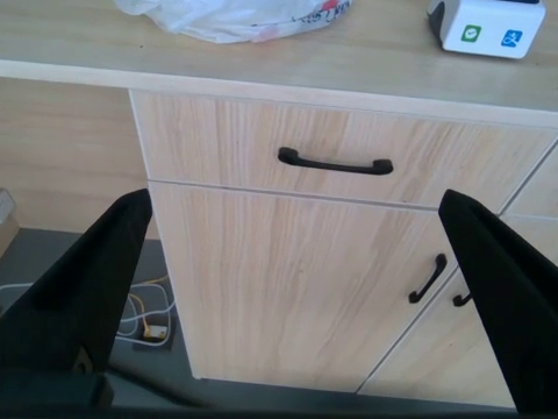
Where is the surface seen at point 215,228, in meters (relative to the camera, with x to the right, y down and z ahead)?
(-0.089, 0.027, 0.529)

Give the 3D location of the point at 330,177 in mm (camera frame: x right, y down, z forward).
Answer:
(60, -37, 448)

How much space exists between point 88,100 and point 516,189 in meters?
0.930

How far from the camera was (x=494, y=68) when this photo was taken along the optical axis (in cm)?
42.9

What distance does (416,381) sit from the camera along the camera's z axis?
3.083 ft

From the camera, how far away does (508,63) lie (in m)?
0.441

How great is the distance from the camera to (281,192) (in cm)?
46.8

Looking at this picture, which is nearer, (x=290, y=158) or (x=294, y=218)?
(x=290, y=158)

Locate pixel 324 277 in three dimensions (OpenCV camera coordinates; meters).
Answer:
(0.073, 0.109, 0.610)

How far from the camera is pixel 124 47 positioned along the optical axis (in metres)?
0.395

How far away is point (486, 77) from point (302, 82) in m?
0.202

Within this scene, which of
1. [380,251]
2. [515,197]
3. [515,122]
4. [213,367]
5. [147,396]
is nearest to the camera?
[515,122]

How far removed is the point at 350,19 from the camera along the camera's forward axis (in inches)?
19.16

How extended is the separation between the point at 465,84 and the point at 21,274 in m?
1.413

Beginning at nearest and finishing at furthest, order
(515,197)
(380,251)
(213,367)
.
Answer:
(515,197), (380,251), (213,367)

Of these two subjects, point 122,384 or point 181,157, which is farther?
point 122,384

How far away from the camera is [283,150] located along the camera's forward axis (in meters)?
0.411

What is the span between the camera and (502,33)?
43.1cm

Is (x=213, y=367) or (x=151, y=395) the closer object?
(x=213, y=367)

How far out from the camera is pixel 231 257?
58.1cm

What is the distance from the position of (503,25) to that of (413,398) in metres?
0.962

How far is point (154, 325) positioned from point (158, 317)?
0.028 metres

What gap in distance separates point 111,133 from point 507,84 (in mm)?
924
